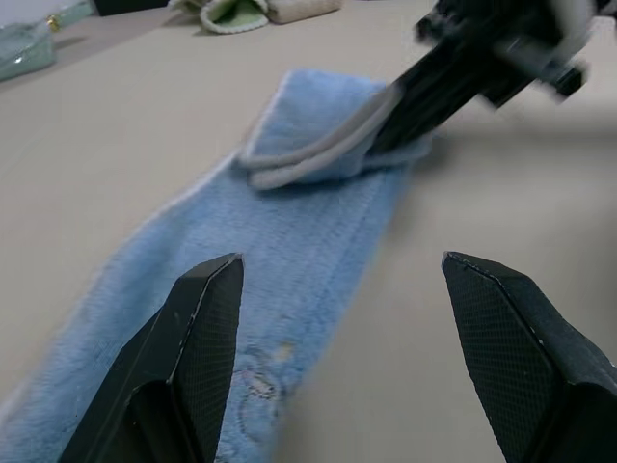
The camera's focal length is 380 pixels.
closer: the point at (226,155) or the point at (456,254) = point at (456,254)
depth to the point at (209,234) (m) = 0.210
camera-to-point at (127,311) distance (m) = 0.171
the point at (276,343) vs the point at (219,418) nearer = point at (219,418)
